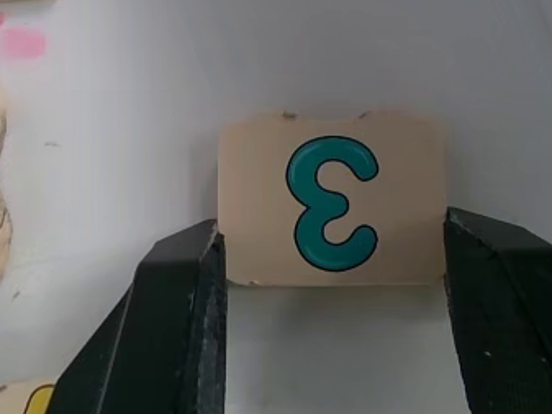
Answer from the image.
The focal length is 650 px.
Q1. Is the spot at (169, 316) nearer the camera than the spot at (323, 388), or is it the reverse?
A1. The spot at (169, 316) is the nearer one.

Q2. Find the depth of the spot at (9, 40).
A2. About 116 mm from the camera.

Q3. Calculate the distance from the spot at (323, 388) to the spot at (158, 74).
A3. Straight line: 60 mm.

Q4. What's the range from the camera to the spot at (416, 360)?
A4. Maybe 104 mm.

